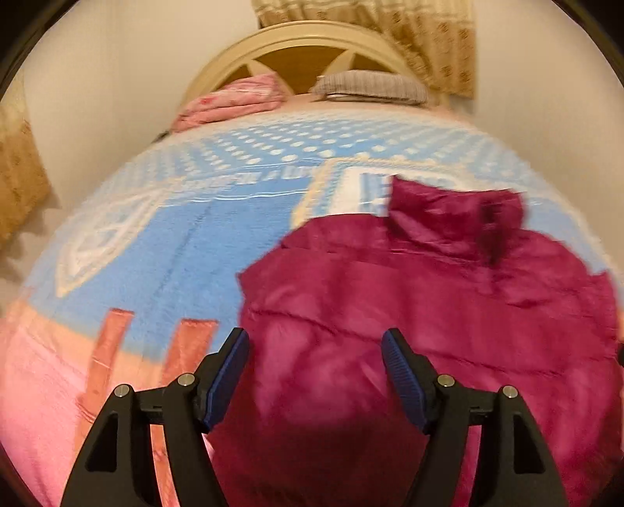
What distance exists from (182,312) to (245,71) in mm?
1595

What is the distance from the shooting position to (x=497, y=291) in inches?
7.33

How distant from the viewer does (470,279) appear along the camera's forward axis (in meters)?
0.197

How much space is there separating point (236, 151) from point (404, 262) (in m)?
0.503

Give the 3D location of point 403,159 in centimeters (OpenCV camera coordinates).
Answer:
(17.5, -21.9, 42.7)

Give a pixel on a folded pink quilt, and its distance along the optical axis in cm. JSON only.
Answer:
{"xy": [230, 101], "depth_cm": 91.5}

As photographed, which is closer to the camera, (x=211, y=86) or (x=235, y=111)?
(x=235, y=111)

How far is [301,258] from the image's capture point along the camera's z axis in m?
0.185

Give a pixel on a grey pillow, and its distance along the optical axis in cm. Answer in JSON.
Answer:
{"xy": [371, 88], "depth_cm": 94.1}

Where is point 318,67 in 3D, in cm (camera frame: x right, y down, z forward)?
(2.1, -121.6, 109.7)

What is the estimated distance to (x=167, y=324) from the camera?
0.205 meters

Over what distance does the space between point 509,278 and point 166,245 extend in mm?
416

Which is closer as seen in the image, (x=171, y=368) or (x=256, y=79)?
(x=171, y=368)

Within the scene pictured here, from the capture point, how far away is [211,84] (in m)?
1.150

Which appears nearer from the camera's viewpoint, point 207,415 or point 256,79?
point 207,415

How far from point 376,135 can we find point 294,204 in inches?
14.75

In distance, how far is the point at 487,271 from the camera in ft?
0.656

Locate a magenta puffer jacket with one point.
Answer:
[410,296]

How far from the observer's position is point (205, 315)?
211 millimetres

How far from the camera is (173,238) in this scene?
0.301 metres

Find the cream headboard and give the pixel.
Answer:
(304,42)
